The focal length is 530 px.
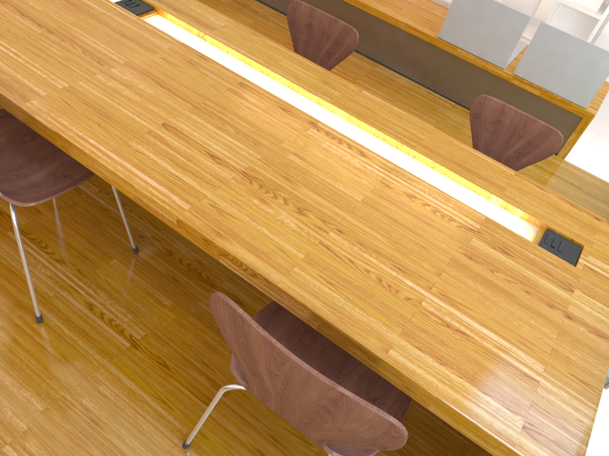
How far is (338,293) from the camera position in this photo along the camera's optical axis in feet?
3.36

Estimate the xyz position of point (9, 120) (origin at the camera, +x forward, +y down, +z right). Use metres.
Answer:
(1.49, -0.30, -0.84)

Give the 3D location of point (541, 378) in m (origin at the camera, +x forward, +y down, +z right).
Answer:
(0.98, 0.28, 0.44)

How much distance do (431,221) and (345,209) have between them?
0.67 feet

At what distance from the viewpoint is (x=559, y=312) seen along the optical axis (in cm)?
111

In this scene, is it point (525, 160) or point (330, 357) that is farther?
point (525, 160)

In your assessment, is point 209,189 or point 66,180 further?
point 66,180

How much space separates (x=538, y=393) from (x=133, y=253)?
128cm

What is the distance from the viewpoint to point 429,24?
11.3 feet

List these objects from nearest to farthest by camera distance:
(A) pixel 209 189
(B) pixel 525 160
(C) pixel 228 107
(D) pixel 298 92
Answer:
(A) pixel 209 189 → (C) pixel 228 107 → (D) pixel 298 92 → (B) pixel 525 160

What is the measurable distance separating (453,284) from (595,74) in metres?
2.44

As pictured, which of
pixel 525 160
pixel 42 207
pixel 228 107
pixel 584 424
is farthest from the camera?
pixel 525 160

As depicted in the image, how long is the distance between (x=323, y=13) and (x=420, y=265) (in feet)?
5.51

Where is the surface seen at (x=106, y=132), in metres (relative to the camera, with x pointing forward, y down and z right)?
(1.21, -0.22, -0.45)

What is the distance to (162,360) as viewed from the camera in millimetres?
1505

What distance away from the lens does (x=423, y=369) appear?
0.94 metres

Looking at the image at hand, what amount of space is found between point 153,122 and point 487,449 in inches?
39.3

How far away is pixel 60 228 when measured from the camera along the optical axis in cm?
175

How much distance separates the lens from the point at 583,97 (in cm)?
302

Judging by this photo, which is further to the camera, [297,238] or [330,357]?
[330,357]

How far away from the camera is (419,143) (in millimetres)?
1432

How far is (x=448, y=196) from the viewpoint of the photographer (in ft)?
4.26

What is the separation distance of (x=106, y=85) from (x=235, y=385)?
2.66ft
